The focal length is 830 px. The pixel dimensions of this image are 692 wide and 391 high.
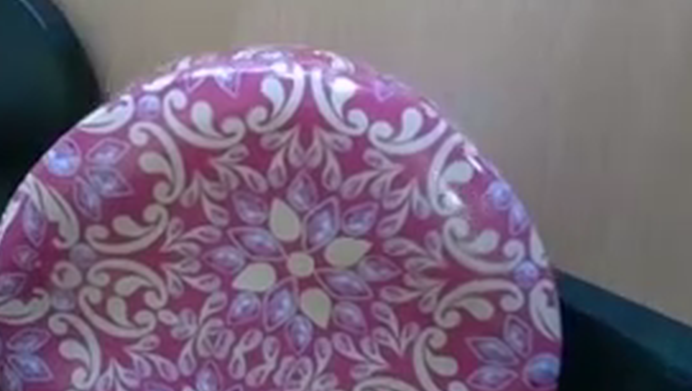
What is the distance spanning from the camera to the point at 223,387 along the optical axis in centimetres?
8.9

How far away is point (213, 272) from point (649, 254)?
19.8 cm

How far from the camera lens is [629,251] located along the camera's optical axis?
0.26 m

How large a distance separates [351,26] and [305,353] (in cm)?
19.2

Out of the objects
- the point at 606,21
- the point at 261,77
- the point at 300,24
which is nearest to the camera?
the point at 261,77

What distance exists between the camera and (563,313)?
0.10m

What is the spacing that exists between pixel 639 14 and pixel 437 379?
0.18m

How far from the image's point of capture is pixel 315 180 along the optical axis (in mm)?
85

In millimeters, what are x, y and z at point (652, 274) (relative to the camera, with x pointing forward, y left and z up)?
(259, -85, -22)

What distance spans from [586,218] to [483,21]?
6.5 cm

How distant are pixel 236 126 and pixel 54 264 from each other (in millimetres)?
25

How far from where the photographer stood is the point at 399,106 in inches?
3.33

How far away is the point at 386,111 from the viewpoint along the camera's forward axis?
84mm

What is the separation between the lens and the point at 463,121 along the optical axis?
264mm

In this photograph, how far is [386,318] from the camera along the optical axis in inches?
3.43

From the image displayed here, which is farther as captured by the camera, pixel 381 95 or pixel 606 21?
pixel 606 21

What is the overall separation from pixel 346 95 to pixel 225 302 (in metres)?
0.03

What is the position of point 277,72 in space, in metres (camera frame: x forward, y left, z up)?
(0.084, 0.007, 0.012)

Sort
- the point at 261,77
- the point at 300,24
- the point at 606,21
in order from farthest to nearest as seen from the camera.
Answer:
the point at 300,24
the point at 606,21
the point at 261,77

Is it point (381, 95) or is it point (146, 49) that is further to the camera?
point (146, 49)

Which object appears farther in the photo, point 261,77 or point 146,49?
point 146,49

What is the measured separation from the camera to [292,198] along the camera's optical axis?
0.09 m

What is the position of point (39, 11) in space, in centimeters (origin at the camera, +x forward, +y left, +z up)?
(28.8, 11.3, 6.8)
